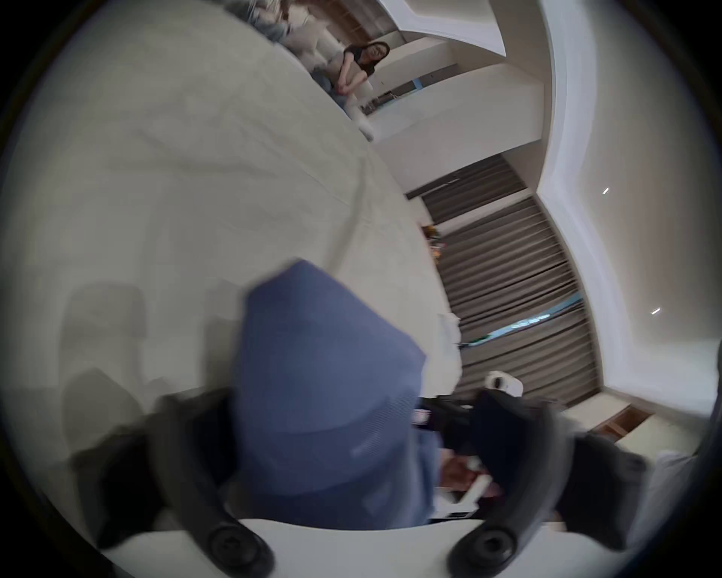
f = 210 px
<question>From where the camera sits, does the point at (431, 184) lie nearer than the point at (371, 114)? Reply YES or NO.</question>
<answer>NO</answer>
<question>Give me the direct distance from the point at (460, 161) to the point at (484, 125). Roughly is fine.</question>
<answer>It comes to 0.5m.</answer>
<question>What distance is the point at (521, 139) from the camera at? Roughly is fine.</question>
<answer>That's 1.5m.</answer>
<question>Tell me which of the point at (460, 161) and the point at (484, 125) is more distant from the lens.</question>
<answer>The more distant is the point at (460, 161).</answer>
